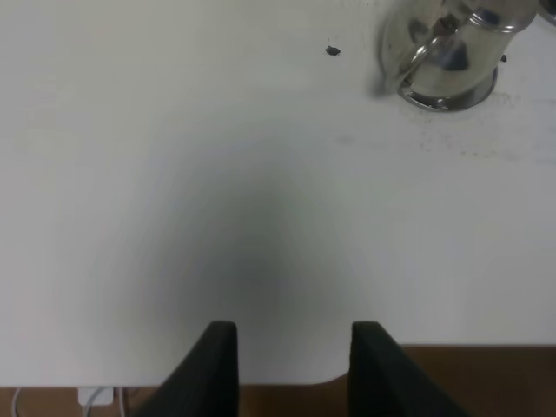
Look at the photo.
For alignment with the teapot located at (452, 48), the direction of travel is right.
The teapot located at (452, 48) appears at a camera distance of 35cm.
